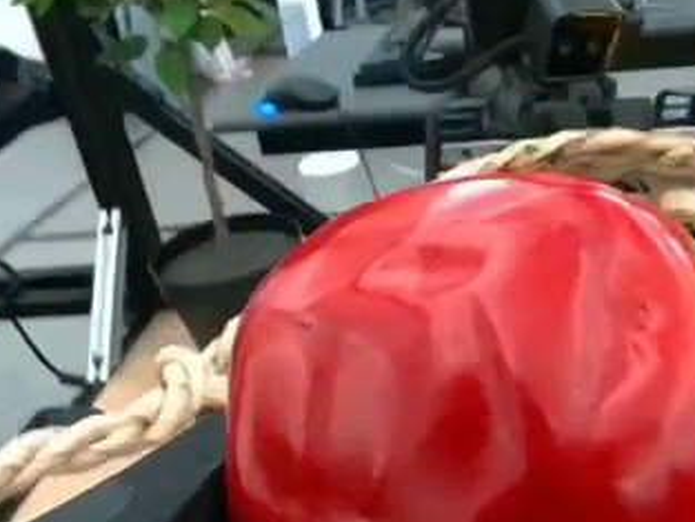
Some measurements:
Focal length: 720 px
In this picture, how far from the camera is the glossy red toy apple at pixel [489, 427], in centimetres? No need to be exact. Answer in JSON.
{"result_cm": 7}

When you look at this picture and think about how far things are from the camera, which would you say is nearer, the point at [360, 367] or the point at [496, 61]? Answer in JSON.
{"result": "point at [360, 367]"}

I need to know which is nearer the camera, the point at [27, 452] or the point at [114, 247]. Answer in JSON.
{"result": "point at [27, 452]"}

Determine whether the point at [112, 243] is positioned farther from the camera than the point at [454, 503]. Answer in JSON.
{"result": true}

